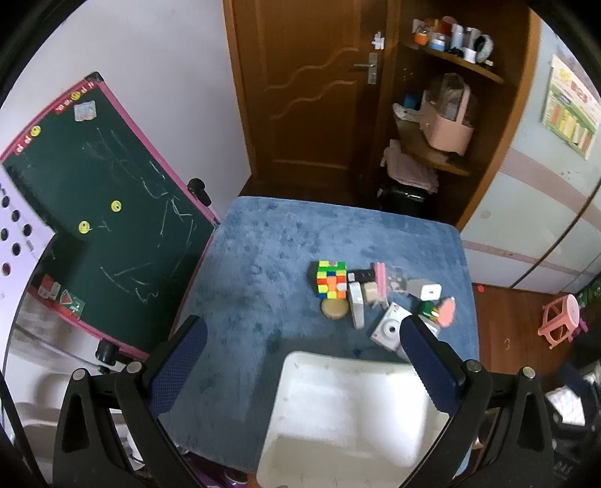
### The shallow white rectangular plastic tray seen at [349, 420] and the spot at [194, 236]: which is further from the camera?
spot at [194, 236]

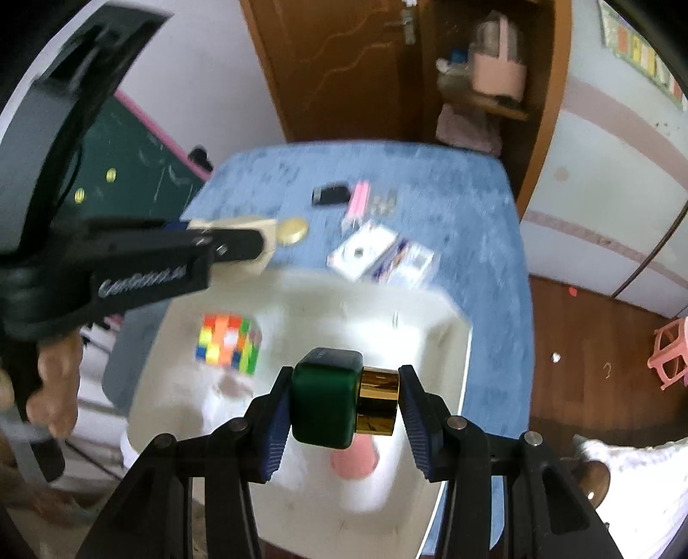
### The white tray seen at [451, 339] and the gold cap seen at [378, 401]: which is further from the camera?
white tray

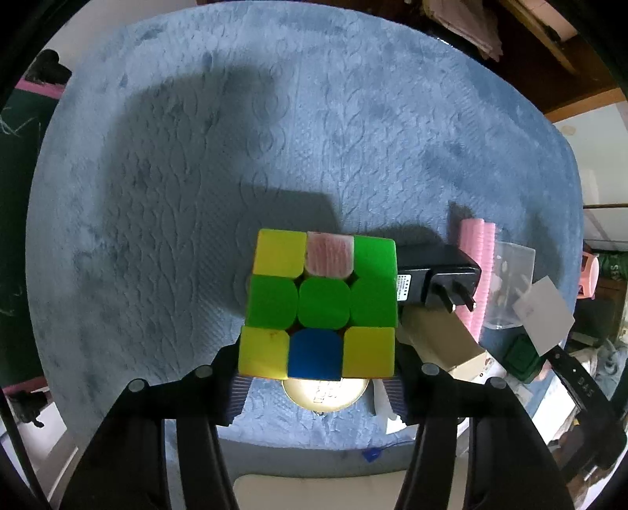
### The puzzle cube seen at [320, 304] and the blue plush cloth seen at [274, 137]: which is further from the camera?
blue plush cloth

